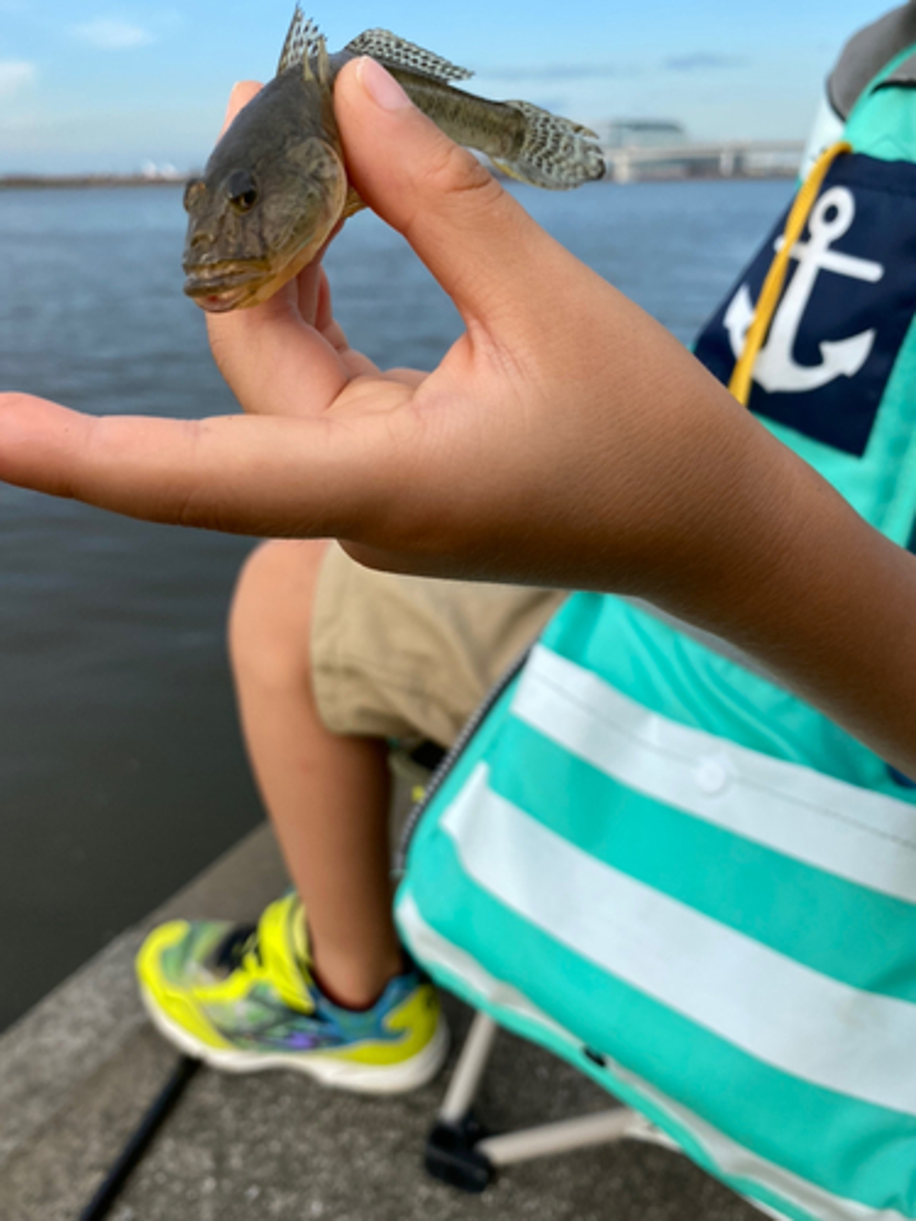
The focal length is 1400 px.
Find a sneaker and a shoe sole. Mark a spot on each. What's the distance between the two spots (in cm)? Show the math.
Sneaker: at (284, 1007), depth ~ 83.9 cm
Shoe sole: at (311, 1061), depth ~ 82.9 cm
Gap in the image plane ~ 3.4 cm
Depth gap = 83.9 - 82.9 = 1.0 cm
Distance = sqrt(gap in the image plane**2 + depth gap**2) = sqrt(3.4**2 + 1.0**2) = 3.5 cm
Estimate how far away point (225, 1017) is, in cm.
83.9
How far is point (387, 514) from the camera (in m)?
0.48
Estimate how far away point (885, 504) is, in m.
0.62
